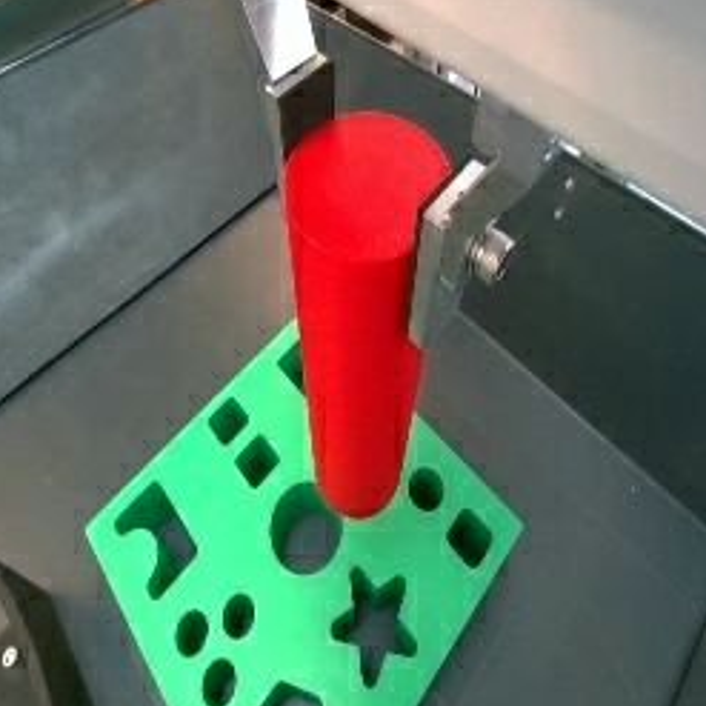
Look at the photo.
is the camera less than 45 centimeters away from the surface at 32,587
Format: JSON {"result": true}
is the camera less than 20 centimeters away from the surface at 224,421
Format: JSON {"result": false}
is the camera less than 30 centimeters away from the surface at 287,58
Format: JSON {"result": true}
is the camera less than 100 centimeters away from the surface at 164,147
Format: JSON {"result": true}
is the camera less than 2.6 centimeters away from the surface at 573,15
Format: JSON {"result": false}
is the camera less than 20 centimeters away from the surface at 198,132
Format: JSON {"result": false}
